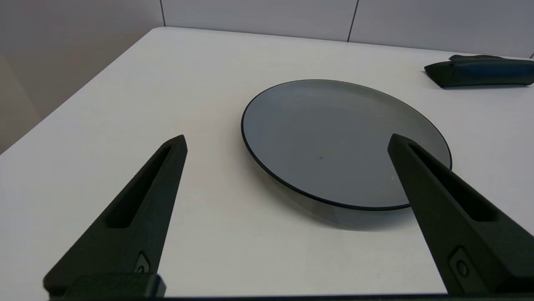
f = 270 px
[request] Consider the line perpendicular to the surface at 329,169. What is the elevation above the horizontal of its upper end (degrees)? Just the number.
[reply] 90
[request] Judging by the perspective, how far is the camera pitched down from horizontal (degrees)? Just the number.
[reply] 41
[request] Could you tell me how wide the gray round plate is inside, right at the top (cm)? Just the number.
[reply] 21
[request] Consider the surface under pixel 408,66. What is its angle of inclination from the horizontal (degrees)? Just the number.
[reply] 0
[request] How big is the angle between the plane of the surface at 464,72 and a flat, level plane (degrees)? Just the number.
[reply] 71
